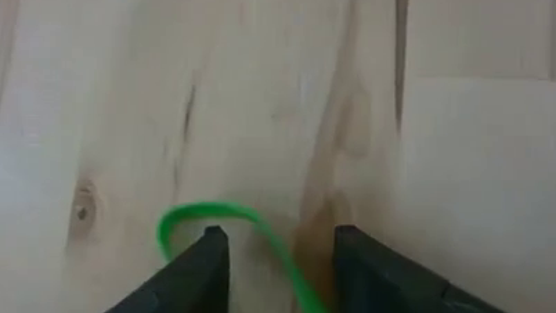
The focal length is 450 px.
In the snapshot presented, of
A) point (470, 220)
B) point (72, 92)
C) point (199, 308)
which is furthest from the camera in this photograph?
point (72, 92)

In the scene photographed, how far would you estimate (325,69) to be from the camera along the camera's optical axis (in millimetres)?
110

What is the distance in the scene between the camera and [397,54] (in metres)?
0.108

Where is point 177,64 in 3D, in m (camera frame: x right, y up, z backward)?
(-0.027, 0.024, -0.117)

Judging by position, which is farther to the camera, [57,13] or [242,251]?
[57,13]

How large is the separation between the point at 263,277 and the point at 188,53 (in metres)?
0.060

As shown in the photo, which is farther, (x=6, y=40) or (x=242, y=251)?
(x=6, y=40)

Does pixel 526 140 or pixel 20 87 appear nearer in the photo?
pixel 526 140

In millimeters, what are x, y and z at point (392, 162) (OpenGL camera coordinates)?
(26, -1, -104)

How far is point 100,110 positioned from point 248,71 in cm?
4.2

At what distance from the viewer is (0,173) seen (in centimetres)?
12.0

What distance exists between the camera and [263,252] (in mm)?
105

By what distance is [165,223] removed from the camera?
110 mm

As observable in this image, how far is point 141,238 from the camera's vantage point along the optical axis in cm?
11.0

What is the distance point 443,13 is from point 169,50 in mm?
68

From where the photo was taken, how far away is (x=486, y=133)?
0.102 meters

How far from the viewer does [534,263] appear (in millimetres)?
96

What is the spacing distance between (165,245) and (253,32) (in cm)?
5.8

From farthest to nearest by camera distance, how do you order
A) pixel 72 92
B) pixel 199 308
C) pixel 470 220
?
pixel 72 92 → pixel 470 220 → pixel 199 308

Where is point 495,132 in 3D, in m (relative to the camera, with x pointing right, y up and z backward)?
(0.047, 0.005, -0.102)

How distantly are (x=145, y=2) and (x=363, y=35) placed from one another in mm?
59

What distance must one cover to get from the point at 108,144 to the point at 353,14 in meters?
0.071

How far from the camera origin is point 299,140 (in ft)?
0.355
